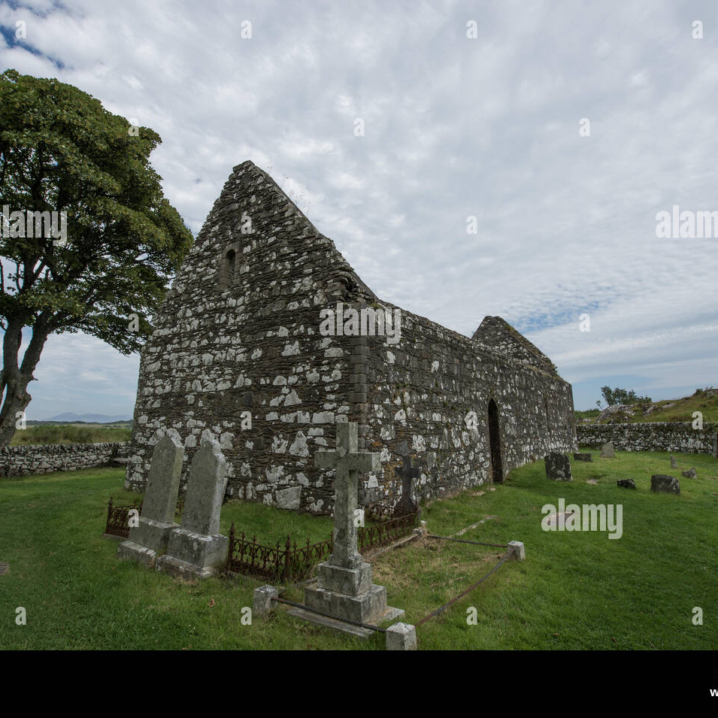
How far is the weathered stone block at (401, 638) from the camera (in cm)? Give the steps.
Opposite edges: (385, 635), (416, 636)
Real size: about 28.6 cm
Size in the image = sqrt((416 - 385)^2 + (636 - 635)^2) = 31 px
Focal length: about 410 px
Depth = focal length * real size / size in the image = 410 * 28.6 / 31 = 378.3 cm
